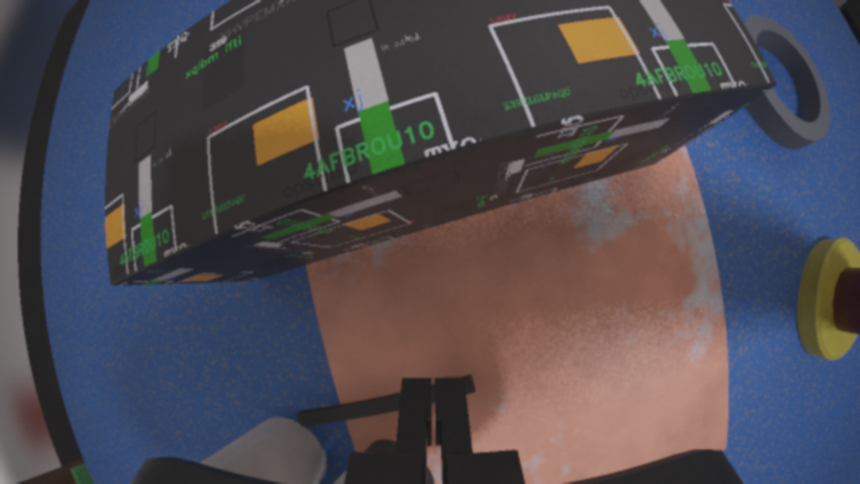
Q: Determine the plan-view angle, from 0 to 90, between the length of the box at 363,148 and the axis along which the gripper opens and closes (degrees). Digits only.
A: 15
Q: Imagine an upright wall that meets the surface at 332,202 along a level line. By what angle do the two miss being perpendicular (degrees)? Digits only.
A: 90
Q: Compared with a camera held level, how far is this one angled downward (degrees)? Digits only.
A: 81
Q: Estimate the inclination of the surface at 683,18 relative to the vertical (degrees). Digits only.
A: 90
